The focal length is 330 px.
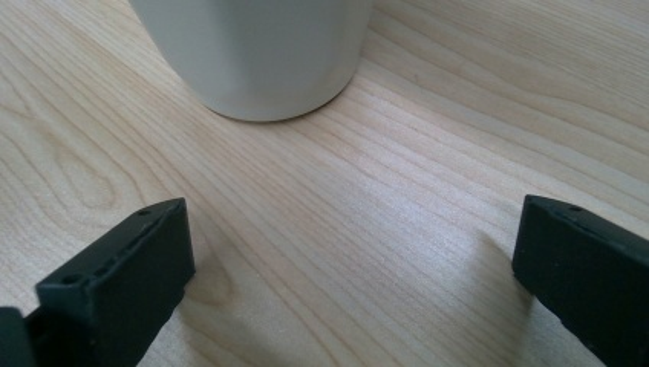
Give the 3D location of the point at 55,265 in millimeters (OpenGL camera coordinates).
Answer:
(-77, -24, -95)

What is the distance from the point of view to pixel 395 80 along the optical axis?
0.128m

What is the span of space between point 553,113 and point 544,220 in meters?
0.067

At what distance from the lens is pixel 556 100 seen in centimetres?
12.4

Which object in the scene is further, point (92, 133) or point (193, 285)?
point (92, 133)

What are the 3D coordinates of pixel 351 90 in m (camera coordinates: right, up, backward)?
(0.010, 0.035, -0.126)

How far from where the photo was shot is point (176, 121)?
0.119 metres

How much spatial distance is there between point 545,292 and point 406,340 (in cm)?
3.5

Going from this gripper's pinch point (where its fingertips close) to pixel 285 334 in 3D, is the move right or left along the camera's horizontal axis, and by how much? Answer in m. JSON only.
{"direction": "left", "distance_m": 0.019}

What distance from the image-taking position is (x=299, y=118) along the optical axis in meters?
0.120

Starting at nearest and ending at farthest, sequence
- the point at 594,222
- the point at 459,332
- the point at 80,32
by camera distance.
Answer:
1. the point at 594,222
2. the point at 459,332
3. the point at 80,32

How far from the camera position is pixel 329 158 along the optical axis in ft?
0.368

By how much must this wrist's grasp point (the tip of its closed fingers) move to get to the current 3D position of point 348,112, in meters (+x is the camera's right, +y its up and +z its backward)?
(0.000, 0.032, -0.009)

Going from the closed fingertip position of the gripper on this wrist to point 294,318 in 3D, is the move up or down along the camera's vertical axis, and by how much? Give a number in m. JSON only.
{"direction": "down", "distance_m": 0.030}

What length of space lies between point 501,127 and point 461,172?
0.083 feet

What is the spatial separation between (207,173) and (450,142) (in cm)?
8.3

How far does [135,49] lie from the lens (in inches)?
5.34

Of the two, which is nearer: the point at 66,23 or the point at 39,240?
the point at 39,240

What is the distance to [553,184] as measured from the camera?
0.108 meters

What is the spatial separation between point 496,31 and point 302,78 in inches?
3.75

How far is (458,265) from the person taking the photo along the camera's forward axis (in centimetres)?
9.6

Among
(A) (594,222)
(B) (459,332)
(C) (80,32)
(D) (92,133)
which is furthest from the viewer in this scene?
(C) (80,32)

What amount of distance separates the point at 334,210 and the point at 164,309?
0.054 metres

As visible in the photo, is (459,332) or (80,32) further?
(80,32)

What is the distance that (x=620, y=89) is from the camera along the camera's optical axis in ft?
0.415

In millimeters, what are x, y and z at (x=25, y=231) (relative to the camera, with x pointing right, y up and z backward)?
(-90, -15, -99)

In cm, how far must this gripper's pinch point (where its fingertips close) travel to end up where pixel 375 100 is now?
4.1
